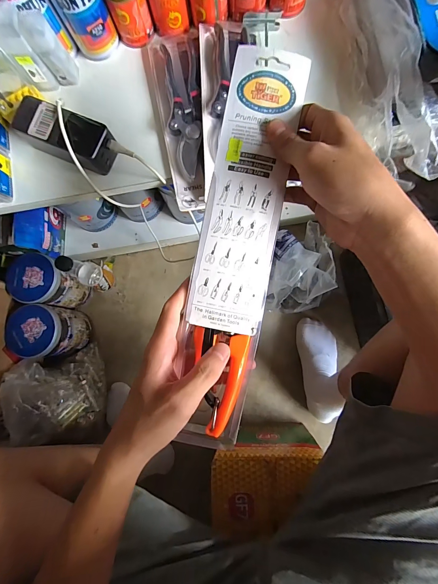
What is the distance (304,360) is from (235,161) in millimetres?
532

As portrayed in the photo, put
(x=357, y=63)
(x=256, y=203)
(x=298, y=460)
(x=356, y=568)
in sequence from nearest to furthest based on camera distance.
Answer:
(x=256, y=203)
(x=356, y=568)
(x=357, y=63)
(x=298, y=460)

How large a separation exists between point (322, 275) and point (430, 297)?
398mm

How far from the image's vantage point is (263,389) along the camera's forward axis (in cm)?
70.0

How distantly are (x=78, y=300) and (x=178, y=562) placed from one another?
0.590m

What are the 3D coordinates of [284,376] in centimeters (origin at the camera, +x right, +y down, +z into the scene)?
(16.2, 21.1, 69.8)

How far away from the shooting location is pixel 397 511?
0.285 m

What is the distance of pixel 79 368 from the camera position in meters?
0.665

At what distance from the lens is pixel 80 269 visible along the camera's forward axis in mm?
669

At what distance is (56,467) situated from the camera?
363 millimetres

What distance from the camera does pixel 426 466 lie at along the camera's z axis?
0.278 meters

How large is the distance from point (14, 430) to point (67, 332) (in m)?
0.207

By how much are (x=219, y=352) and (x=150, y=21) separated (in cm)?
49.9

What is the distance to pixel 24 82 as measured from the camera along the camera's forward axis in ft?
1.322

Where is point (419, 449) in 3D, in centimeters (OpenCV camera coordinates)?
(20.5, 16.1, 28.6)

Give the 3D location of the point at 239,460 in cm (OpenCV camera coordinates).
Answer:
(3.6, 29.7, 49.1)

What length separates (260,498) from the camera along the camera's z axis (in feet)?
1.559

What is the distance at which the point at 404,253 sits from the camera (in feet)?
0.651

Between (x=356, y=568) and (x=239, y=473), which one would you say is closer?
(x=356, y=568)

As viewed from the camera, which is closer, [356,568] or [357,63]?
[356,568]

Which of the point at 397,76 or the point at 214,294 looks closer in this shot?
the point at 214,294

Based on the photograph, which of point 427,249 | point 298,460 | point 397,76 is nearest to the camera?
point 427,249

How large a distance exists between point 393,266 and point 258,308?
0.111 m
